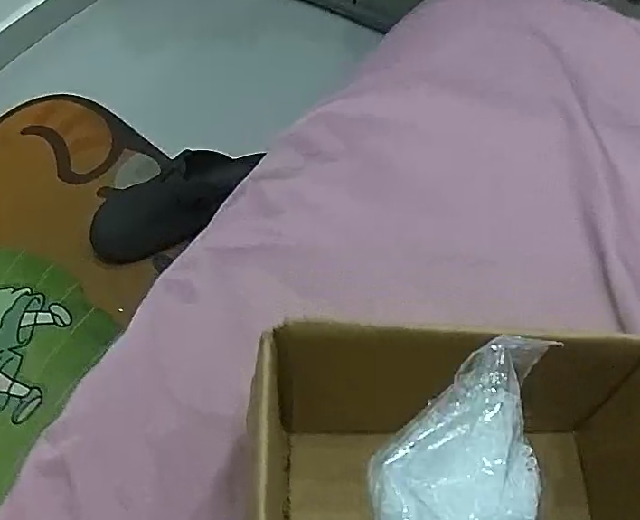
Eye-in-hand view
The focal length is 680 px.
Of the two, the point at column 383, row 307 and the point at column 542, row 513, the one nearest the camera is the point at column 542, row 513.
Of the two, the point at column 521, row 305 and the point at column 77, row 270, the one nearest the camera is the point at column 521, row 305.
Of the two, the point at column 208, row 519 and the point at column 433, row 509, the one nearest the camera is the point at column 433, row 509.
The straight-line distance between the point at column 264, row 46 and the point at column 542, row 513 is one hundred fifteen centimetres.
As the crow flies, the point at column 208, row 519 to the point at column 383, row 307 is fourteen centimetres.
The photo places the point at column 264, row 46 at a depth of one hundred twenty-seven centimetres.
